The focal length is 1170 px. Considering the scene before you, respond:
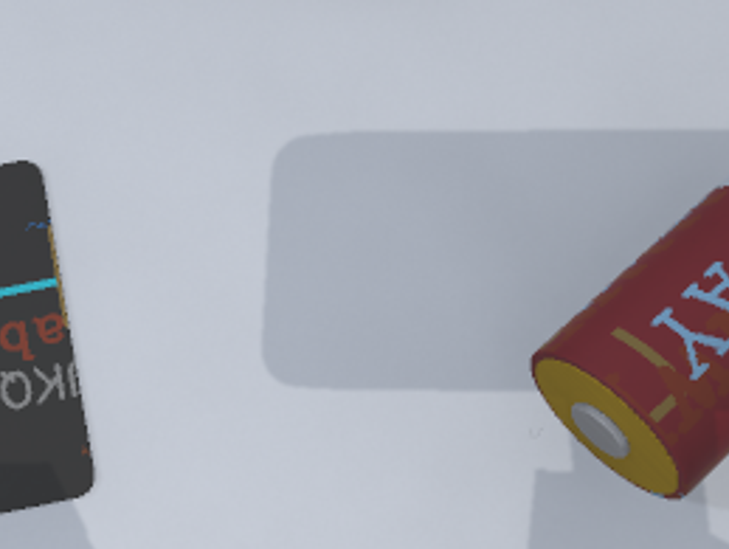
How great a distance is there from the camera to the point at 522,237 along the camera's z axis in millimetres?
185

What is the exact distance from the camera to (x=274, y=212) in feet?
0.60

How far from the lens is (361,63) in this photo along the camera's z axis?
191 mm

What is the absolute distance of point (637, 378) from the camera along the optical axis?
6.04 inches

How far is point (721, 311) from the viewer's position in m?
0.16
